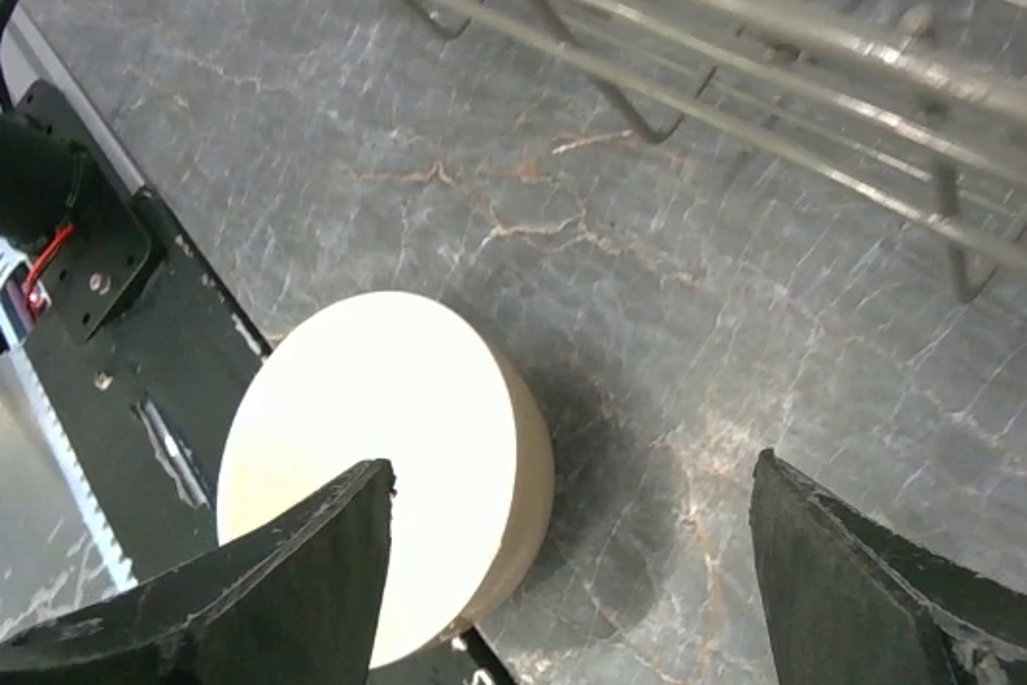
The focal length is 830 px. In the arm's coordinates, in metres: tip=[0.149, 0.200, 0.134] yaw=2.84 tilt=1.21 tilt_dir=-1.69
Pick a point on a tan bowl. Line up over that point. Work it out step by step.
Tan bowl: at (382, 384)
Where the gripper would land: (755, 537)
Offset right in the picture ≈ -0.109 m
Offset up in the picture ≈ 0.051 m
Picture right, in the arm's axes = (cos(yaw), sin(yaw)) = (cos(2.84), sin(2.84)) = (-0.955, 0.297)
Picture up, in the arm's axes = (-sin(yaw), cos(yaw)) = (-0.297, -0.955)
Move = offset right · picture right + offset up · picture up = -0.109 · (-0.955, 0.297) + 0.051 · (-0.297, -0.955) = (0.089, -0.081) m
Target = tip + move = (0.149, 0.200) + (0.089, -0.081) = (0.238, 0.119) m
Distance to move = √(0.089² + (-0.081)²) = 0.120 m
Lined up already (within 0.02 m)? 0.120 ≥ 0.02, so no
